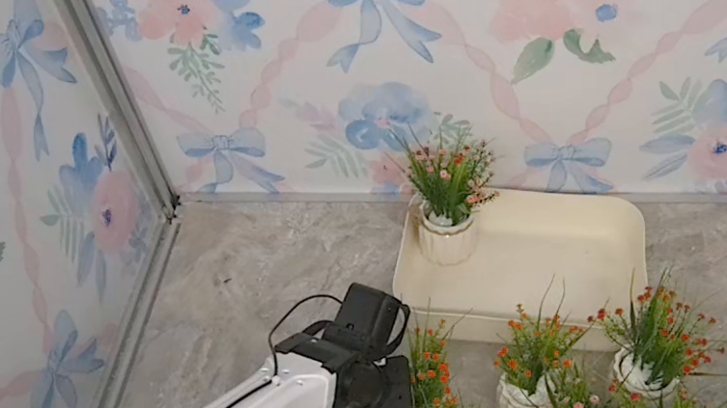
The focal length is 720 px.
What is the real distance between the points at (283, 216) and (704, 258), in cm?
69.8
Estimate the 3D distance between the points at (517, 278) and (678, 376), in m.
0.310
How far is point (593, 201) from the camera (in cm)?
112.1
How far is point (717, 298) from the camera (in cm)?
110.7
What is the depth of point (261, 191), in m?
1.260
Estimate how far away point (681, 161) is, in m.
1.224
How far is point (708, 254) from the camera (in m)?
1.169
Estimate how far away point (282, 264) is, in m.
1.147
